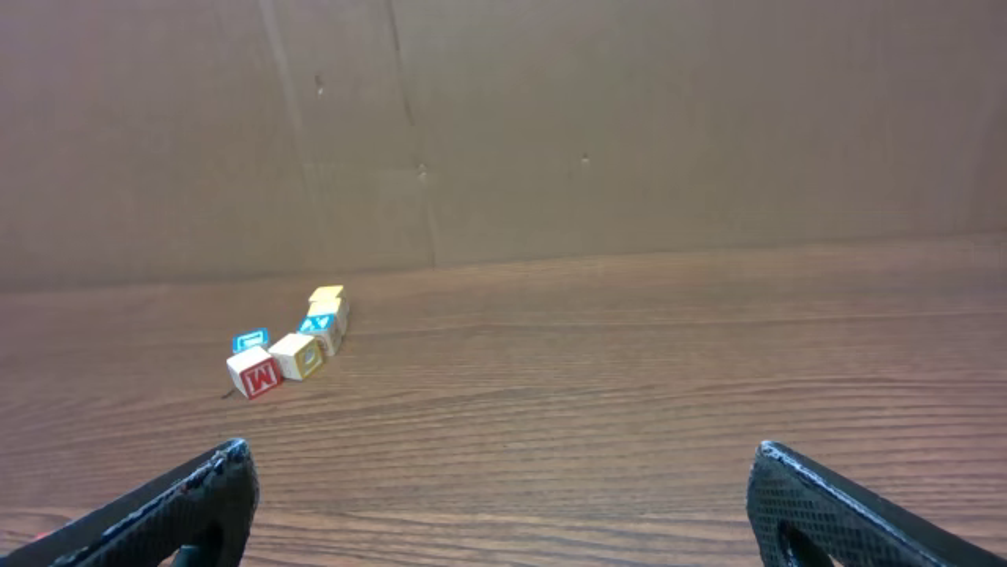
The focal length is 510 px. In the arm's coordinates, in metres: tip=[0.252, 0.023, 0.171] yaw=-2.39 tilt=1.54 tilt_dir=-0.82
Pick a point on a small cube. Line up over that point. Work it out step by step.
Small cube: pixel (295, 352)
Where the gripper would land: below the image
Gap right in the image ≈ -0.200 m
Gap up in the image ≈ 0.302 m
Image right, in the arm's axes = (cos(yaw), sin(yaw)) = (cos(-2.39), sin(-2.39)) = (-0.731, -0.683)
Image up, in the arm's axes = (-sin(yaw), cos(yaw)) = (0.683, -0.731)
Move = gap right × image right + gap up × image up = -0.200 × (-0.731, -0.683) + 0.302 × (0.683, -0.731) = (0.352, -0.084) m
New position = tip + move = (0.252, 0.023) + (0.352, -0.084) = (0.604, -0.061) m
Distance to move = √(0.352² + (-0.084)²) = 0.362 m
Lined up already (within 0.02 m)? 0.362 ≥ 0.02, so no
